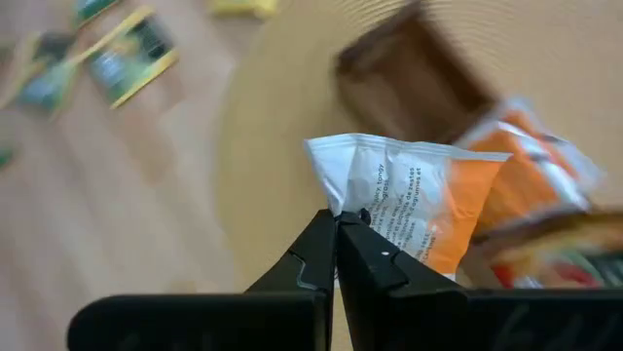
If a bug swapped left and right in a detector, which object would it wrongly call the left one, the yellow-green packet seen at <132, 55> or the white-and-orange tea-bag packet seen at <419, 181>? the white-and-orange tea-bag packet
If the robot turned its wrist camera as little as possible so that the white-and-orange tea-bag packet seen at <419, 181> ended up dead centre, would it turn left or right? right
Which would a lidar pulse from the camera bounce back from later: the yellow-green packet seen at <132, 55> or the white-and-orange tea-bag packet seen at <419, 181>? the yellow-green packet
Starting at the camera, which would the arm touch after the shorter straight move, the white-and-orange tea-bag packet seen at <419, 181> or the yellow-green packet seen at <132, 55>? the white-and-orange tea-bag packet
